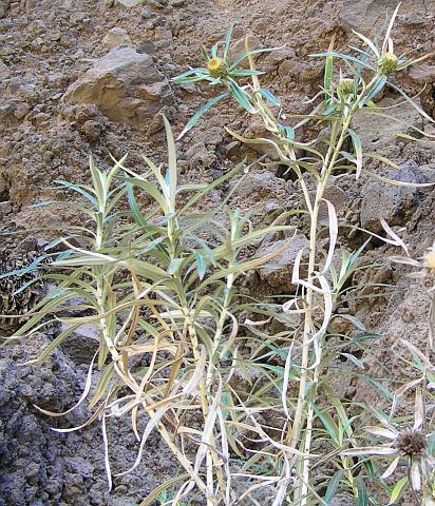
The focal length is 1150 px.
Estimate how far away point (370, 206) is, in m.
1.630
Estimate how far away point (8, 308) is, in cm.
162.0
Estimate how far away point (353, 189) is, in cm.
176.0
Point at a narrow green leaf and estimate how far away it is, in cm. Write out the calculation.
Location: (171, 162)
Edge pixels: (164, 115), (172, 211)
Size in the image = √((172 − 164)² + (211 − 115)²) = 96 px
Actual size ≈ 9.9 cm
Depth = focal length × actual size / size in the image = 1150 × 9.9 / 96 = 118.6 cm
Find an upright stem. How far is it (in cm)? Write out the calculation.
Location: (309, 319)
Edge pixels: (297, 497), (335, 123)
Size in the image = √((335 − 297)² + (497 − 123)²) = 376 px
Actual size ≈ 39.8 cm
Depth = focal length × actual size / size in the image = 1150 × 39.8 / 376 = 121.7 cm
